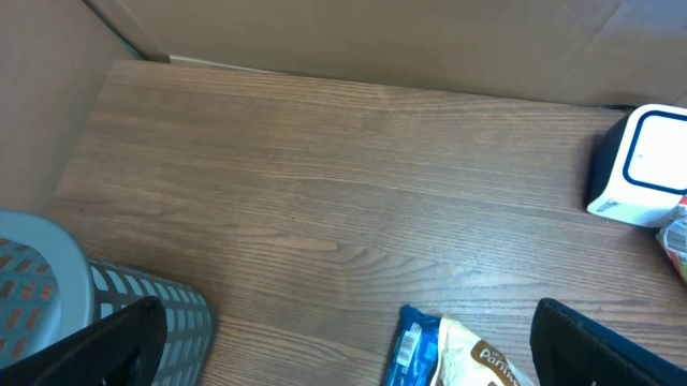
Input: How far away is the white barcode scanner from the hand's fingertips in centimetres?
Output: Estimated at 44.4 centimeters.
